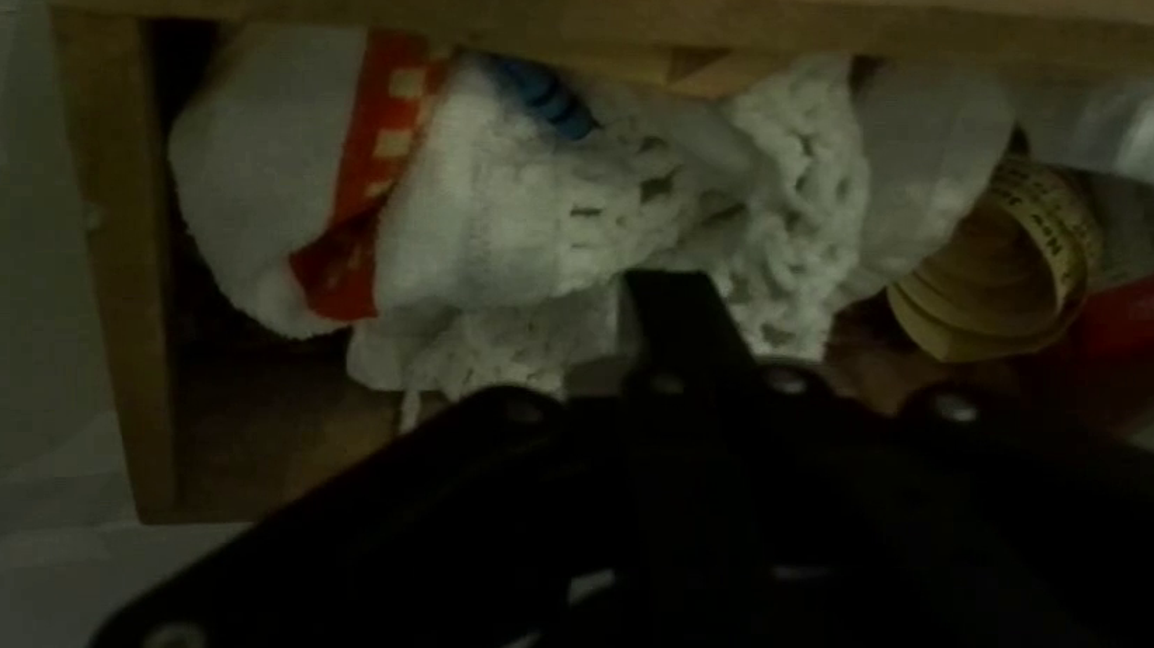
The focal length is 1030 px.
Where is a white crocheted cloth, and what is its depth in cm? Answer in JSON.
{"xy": [515, 271], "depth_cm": 21.1}
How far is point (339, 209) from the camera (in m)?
0.207
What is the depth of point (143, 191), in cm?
15.7
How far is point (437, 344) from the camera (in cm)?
28.8
